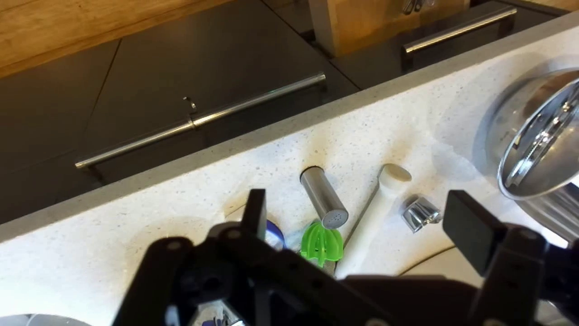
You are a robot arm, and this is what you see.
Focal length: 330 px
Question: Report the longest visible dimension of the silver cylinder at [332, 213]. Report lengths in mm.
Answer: approximately 83 mm

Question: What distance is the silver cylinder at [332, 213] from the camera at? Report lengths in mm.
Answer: approximately 363 mm

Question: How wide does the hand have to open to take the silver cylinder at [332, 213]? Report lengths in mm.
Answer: approximately 29 mm

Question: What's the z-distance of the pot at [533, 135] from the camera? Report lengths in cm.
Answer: approximately 42.7 cm

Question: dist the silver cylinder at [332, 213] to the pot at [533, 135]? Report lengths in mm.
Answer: approximately 289 mm

